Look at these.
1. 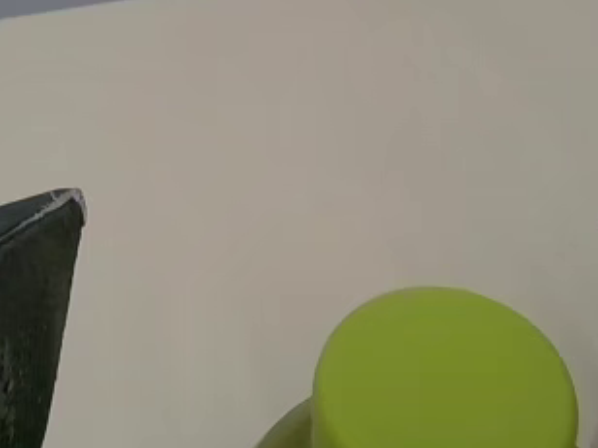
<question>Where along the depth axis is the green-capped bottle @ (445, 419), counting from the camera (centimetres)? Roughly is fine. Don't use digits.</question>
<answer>eight centimetres</answer>
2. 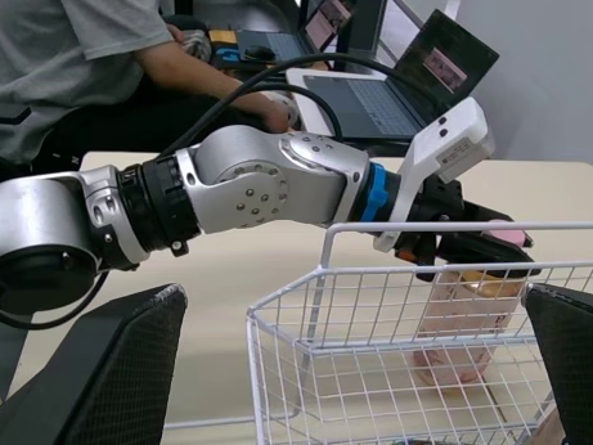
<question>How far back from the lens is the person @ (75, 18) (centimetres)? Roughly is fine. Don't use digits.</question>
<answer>ninety-two centimetres</answer>
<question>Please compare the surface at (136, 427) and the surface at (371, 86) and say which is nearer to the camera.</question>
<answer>the surface at (136, 427)</answer>
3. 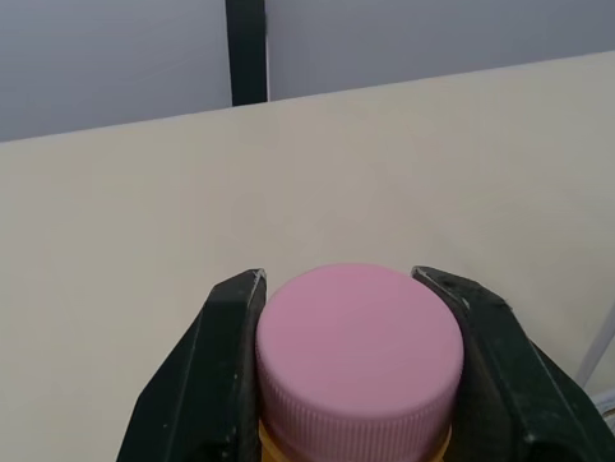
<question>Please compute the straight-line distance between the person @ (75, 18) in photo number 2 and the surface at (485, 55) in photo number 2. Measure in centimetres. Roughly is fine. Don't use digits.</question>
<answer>eighty centimetres</answer>
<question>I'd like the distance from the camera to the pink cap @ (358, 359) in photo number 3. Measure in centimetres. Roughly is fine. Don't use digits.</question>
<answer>seven centimetres</answer>
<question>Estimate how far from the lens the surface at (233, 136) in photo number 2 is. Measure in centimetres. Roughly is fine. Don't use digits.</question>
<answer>thirty-three centimetres</answer>
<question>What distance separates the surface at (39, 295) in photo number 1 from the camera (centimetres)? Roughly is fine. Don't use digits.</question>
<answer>eight centimetres</answer>
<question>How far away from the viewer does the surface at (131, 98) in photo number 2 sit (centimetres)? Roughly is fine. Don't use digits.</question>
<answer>one hundred seven centimetres</answer>
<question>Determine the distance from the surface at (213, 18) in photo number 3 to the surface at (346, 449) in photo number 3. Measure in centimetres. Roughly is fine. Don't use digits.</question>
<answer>fifty-eight centimetres</answer>
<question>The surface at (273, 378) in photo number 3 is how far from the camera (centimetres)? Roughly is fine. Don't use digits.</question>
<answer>seven centimetres</answer>
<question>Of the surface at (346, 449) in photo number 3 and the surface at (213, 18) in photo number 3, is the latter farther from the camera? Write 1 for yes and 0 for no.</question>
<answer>1</answer>
